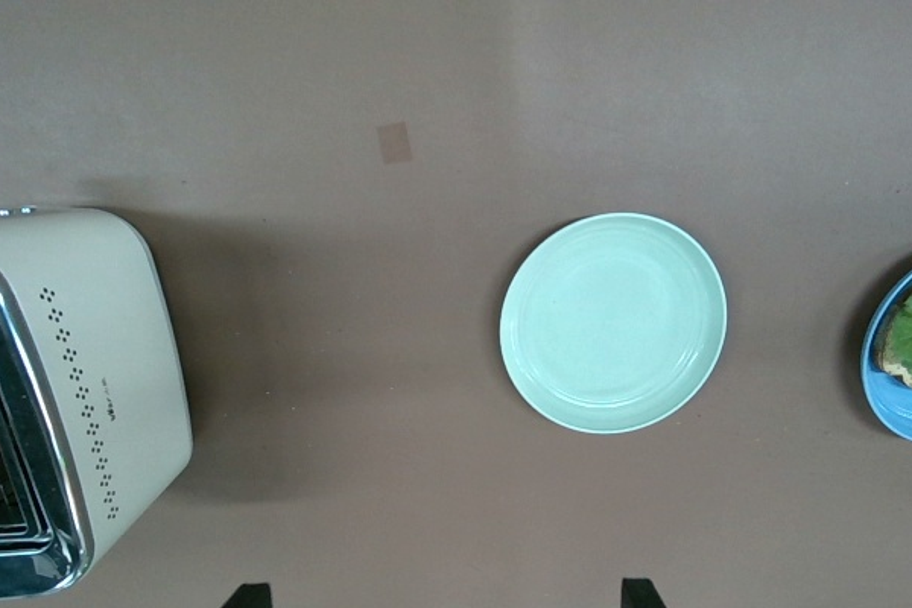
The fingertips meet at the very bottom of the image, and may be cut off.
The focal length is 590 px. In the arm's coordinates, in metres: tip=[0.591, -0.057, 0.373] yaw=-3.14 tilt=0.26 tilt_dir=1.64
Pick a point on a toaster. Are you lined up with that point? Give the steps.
Toaster: at (93, 418)
Where the gripper would land: (466, 293)
Error right in the image ≈ -0.253 m
Error up in the image ≈ -0.047 m
Image right, in the arm's axes = (cos(yaw), sin(yaw)) = (cos(-3.14), sin(-3.14)) = (-1.000, -0.002)
Image up, in the arm's axes = (-sin(yaw), cos(yaw)) = (0.002, -1.000)
Move = error right × image right + error up × image up = -0.253 × (-1.000, -0.002) + (-0.047) × (0.002, -1.000) = (0.253, 0.048) m
New position = tip + move = (0.591, -0.057) + (0.253, 0.048) = (0.844, -0.009) m
Length of the move = √(0.253² + 0.048²) = 0.258 m
Lined up (within 0.02 m)? 0.258 ≥ 0.02, so no
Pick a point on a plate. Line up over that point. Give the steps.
Plate: at (613, 315)
Where the gripper would land: (466, 293)
Error right in the image ≈ 0.130 m
Error up in the image ≈ -0.021 m
Image right, in the arm's axes = (cos(yaw), sin(yaw)) = (cos(-3.14), sin(-3.14)) = (-1.000, -0.002)
Image up, in the arm's axes = (-sin(yaw), cos(yaw)) = (0.002, -1.000)
Move = error right × image right + error up × image up = 0.130 × (-1.000, -0.002) + (-0.021) × (0.002, -1.000) = (-0.130, 0.021) m
New position = tip + move = (0.591, -0.057) + (-0.130, 0.021) = (0.461, -0.036) m
Length of the move = √((-0.130)² + 0.021²) = 0.132 m
Lined up before moving (within 0.02 m)? 0.132 ≥ 0.02, so no
